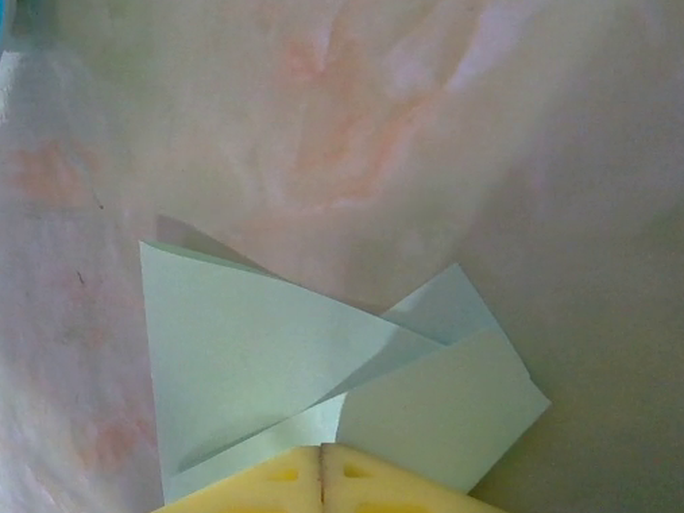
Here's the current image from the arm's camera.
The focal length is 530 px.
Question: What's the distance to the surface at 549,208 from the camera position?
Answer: Approximately 6.0 centimeters.

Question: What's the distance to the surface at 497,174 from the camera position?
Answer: Approximately 6.3 centimeters.

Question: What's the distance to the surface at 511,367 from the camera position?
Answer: Approximately 6.7 centimeters.

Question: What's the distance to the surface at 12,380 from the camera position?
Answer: Approximately 22.7 centimeters.

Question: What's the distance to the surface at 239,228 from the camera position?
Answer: Approximately 9.6 centimeters.

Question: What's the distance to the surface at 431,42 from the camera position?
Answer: Approximately 6.5 centimeters.

